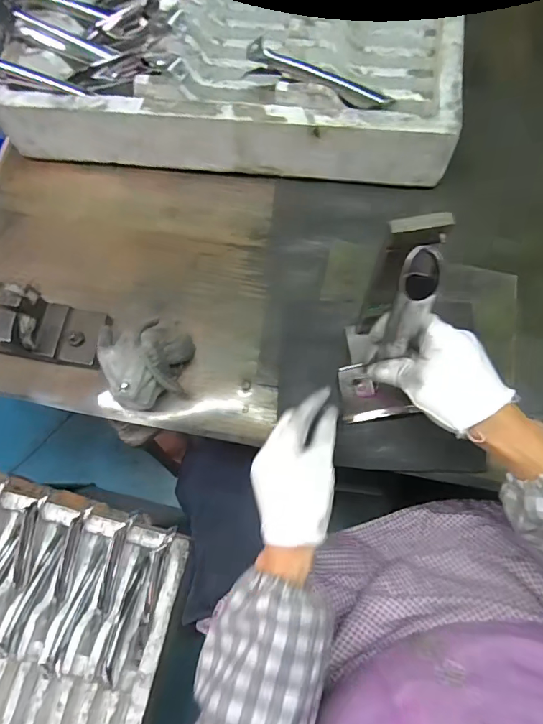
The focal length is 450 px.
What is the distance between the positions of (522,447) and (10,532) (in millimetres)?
733

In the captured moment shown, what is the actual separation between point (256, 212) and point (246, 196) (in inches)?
1.13

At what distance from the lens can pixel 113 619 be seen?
64.3 centimetres

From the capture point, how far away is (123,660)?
621 mm

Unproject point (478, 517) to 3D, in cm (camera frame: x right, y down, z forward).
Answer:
(25.4, 19.0, 55.3)

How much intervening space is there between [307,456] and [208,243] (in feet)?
1.009

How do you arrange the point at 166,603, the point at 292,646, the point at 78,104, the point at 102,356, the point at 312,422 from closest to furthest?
the point at 292,646 < the point at 312,422 < the point at 102,356 < the point at 78,104 < the point at 166,603

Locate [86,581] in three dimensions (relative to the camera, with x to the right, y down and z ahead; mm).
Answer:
(-278, 330, 680)

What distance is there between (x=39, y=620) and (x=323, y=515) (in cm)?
52.8

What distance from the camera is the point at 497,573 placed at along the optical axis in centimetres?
47.7

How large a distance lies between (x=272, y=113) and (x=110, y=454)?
3.410 ft

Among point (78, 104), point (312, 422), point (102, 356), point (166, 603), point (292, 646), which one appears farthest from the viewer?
point (166, 603)

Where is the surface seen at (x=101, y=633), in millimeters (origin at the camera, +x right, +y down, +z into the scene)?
(-241, 384, 640)

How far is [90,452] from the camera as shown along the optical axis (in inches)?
50.76

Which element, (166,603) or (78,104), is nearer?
(78,104)

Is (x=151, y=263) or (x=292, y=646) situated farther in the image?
(x=151, y=263)

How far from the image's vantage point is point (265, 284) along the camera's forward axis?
52.4 centimetres

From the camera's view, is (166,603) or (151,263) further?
(166,603)

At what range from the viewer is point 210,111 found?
19.66 inches

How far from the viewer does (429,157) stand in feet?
1.615

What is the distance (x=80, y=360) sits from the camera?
511 millimetres

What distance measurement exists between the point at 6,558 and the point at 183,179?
0.625 m

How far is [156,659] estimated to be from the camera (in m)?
0.617
